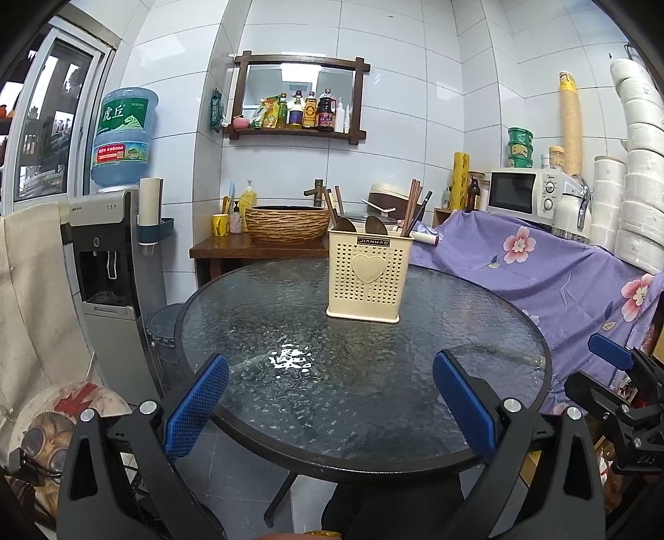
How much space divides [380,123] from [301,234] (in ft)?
2.843

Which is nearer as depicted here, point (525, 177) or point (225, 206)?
point (525, 177)

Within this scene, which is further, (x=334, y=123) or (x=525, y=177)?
(x=334, y=123)

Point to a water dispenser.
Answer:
(108, 258)

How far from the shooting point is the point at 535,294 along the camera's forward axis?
2.149ft

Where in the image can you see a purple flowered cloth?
(560, 283)

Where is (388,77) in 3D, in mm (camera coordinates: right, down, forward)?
(346, -1229, 1153)

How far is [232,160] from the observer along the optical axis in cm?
121.6

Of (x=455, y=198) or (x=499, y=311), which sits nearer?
(x=499, y=311)

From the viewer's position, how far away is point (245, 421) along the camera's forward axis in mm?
222

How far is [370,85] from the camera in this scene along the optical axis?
1167 millimetres

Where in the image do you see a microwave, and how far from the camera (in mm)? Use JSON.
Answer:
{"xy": [527, 193], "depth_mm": 824}

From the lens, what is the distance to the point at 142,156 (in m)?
0.684

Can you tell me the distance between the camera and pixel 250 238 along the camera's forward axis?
1.123 metres

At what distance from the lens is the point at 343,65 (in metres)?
1.066

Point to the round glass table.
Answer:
(291, 399)

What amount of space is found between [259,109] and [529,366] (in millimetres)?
1486

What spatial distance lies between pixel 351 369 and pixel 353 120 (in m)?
1.339

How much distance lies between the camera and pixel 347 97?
1.187 metres

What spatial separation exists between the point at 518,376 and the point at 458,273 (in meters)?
0.638

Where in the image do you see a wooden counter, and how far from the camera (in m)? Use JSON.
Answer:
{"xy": [257, 249], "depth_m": 0.948}

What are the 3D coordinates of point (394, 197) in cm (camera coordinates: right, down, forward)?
(30.9, -40.0, 117.3)

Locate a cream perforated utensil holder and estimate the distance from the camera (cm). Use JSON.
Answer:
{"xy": [369, 276], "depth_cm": 42.6}
